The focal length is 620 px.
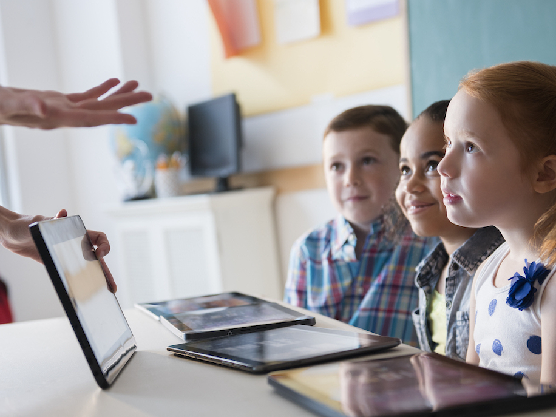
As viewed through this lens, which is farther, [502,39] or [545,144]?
[502,39]

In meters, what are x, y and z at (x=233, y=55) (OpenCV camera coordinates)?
(-0.23, -0.81, 3.27)

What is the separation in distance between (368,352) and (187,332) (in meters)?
0.27

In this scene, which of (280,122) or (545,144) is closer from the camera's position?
(545,144)

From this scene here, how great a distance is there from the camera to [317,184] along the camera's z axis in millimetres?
2873

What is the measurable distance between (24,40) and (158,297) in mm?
2041

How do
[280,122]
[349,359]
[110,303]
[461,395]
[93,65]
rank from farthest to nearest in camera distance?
[93,65]
[280,122]
[110,303]
[349,359]
[461,395]

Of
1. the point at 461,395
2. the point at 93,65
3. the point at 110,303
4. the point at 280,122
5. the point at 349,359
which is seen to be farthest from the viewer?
the point at 93,65

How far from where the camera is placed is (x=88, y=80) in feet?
13.2

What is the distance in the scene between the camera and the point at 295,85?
9.72ft

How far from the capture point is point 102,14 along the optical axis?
3823 mm

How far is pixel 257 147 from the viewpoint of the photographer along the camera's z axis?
3213 millimetres

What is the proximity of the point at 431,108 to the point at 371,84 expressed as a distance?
55.3 inches

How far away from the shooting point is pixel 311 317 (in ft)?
2.84

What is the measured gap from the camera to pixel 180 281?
315 centimetres

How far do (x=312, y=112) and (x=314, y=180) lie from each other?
12.5 inches

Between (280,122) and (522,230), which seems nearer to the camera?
(522,230)

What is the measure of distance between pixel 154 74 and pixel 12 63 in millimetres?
959

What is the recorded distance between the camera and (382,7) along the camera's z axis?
2.49m

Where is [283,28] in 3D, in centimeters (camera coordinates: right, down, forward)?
(3, -87, 297)

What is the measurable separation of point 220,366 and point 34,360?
295 millimetres

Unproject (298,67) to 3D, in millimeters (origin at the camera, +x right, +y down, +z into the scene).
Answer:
(97, -672, 2933)

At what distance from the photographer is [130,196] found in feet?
11.5
